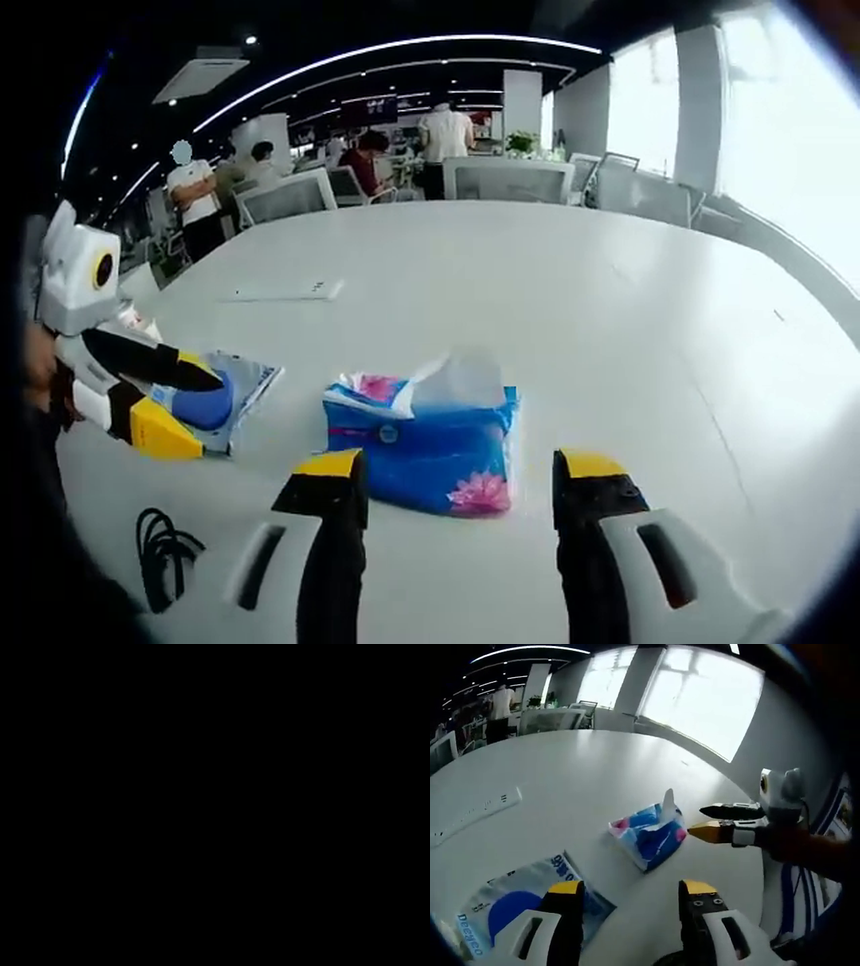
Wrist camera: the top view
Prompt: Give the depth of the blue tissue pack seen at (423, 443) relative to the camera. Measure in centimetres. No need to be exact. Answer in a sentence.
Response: The blue tissue pack seen at (423, 443) appears at a camera distance of 17 cm.

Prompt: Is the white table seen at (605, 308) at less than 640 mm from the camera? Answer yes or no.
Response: yes

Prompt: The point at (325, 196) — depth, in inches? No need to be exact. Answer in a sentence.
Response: Looking through the camera, the point at (325, 196) is about 37 in away.

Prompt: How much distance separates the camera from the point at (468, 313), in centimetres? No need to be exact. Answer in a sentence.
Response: The camera sees the point at (468, 313) at a depth of 35 cm.

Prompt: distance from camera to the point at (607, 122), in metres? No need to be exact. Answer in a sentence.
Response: The z-distance from the camera to the point at (607, 122) is 2.43 m.

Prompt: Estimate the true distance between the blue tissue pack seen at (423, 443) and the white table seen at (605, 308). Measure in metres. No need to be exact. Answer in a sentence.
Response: The segment joining the blue tissue pack seen at (423, 443) and the white table seen at (605, 308) has a length of 0.31 m.

